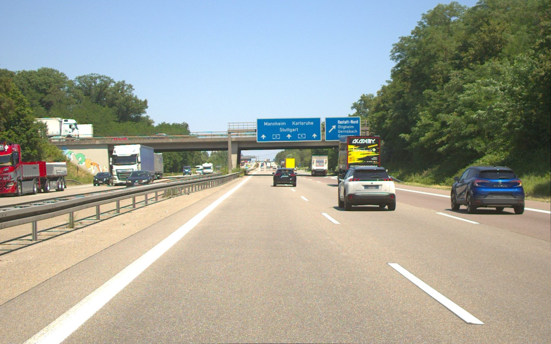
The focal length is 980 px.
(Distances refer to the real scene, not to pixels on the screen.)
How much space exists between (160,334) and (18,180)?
58680 millimetres

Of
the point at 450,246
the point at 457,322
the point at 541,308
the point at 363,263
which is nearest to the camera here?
the point at 457,322

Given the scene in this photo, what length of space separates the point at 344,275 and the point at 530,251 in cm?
576

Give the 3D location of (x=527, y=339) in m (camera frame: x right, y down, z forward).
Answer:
(2.32, 1.55, 8.97)

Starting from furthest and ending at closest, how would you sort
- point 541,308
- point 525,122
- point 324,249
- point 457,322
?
point 525,122, point 324,249, point 541,308, point 457,322

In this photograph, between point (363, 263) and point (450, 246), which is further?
point (450, 246)

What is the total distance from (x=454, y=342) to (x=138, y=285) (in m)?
5.28

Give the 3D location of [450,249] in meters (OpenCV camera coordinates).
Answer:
(3.40, 1.55, 18.87)

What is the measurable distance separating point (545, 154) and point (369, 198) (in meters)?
35.2

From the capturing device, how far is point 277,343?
863 cm

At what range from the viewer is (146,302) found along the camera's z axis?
11.2m

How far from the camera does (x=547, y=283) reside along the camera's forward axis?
13.4m

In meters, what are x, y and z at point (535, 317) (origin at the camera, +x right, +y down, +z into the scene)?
(2.75, 1.55, 10.35)

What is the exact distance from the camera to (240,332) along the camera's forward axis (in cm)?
918

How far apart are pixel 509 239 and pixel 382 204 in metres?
11.7

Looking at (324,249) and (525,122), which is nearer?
(324,249)

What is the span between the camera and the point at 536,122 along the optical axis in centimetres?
6770

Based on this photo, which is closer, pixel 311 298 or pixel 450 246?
pixel 311 298

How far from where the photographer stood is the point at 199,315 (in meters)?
10.2

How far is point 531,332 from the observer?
30.4ft

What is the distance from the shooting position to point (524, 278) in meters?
14.0

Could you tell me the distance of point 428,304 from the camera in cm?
1107

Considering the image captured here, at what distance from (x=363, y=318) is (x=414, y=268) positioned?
5333mm
